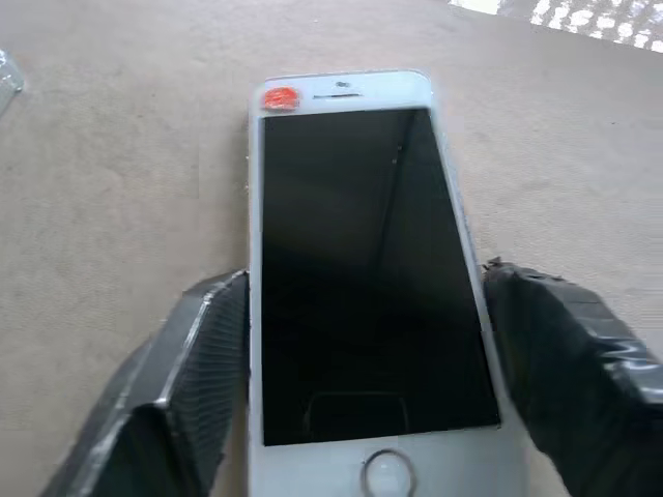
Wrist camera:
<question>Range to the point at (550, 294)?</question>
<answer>74 mm</answer>
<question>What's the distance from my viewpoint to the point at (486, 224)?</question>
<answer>122 mm</answer>
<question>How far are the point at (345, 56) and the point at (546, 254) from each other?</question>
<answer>102 mm</answer>
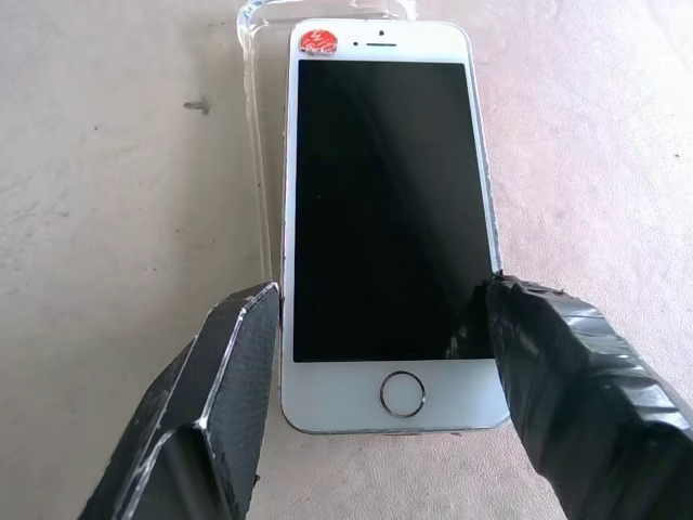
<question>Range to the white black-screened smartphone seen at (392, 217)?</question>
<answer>110 mm</answer>
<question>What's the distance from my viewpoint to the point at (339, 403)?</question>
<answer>95 mm</answer>
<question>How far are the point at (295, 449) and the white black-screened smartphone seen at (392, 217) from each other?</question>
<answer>63 mm</answer>
